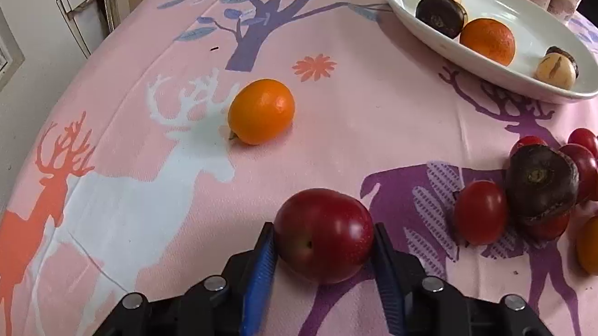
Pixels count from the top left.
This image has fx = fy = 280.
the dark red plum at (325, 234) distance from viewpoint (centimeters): 9.9
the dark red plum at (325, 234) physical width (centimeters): 3.9
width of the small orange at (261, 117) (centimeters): 4.1
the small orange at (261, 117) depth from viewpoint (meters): 0.151
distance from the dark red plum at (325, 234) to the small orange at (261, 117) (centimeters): 8.0
